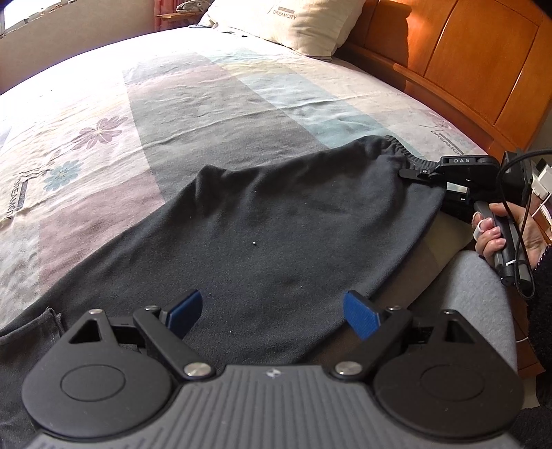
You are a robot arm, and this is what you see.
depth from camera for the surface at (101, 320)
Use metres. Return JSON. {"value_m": 0.08}
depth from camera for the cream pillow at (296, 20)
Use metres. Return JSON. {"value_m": 0.63}
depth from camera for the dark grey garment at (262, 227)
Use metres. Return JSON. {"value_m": 0.26}
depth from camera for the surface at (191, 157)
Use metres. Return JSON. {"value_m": 0.32}
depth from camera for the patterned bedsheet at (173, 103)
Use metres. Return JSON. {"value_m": 0.41}
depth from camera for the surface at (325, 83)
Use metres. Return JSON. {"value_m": 0.55}
